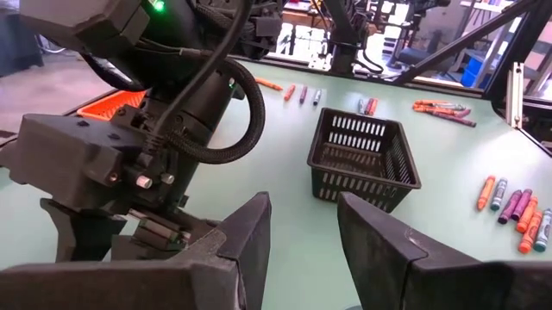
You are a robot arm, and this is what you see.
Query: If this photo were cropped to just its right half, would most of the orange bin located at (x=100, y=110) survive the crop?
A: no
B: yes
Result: A
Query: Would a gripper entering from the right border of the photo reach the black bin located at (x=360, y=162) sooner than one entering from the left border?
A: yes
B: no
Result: A
